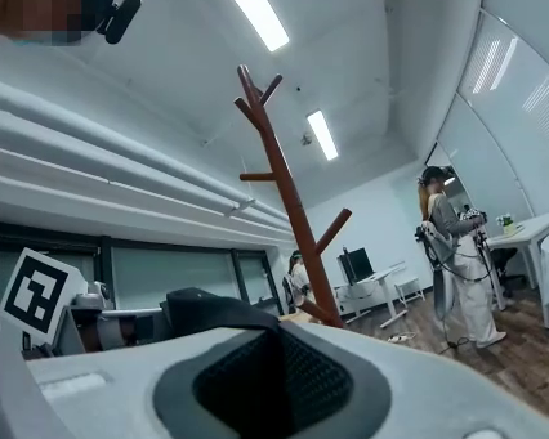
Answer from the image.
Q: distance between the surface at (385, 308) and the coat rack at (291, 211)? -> around 3.99 m
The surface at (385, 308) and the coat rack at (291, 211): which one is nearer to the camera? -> the coat rack at (291, 211)
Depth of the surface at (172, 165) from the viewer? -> around 1.28 m
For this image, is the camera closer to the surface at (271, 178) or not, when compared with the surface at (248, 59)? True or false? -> true
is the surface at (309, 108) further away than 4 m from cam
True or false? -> false
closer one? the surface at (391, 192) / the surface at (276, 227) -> the surface at (276, 227)
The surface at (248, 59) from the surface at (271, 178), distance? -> around 2.32 m
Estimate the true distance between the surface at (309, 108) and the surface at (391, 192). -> around 2.38 m
